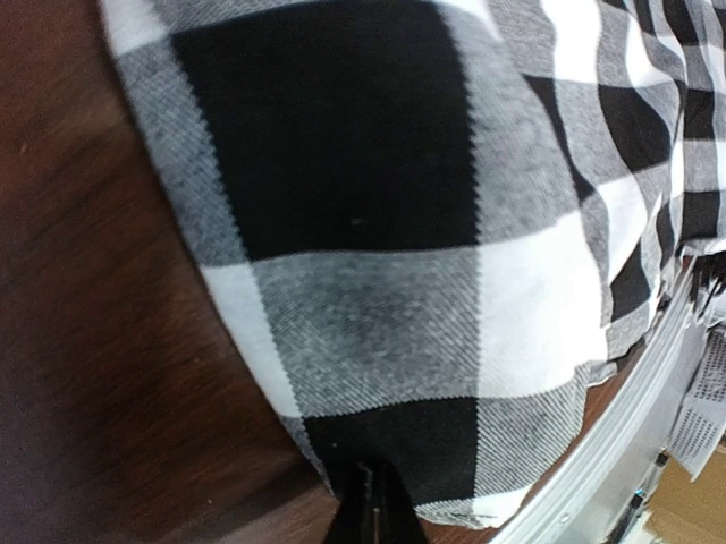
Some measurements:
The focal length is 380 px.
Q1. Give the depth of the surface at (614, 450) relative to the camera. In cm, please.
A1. About 26.9 cm.

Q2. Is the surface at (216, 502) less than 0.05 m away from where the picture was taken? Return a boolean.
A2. False

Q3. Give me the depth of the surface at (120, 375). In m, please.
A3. About 0.063 m.

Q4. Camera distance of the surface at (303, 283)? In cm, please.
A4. About 6.6 cm.

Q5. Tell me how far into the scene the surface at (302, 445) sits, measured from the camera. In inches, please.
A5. About 3.4 in.

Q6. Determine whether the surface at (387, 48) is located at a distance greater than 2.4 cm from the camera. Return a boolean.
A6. True

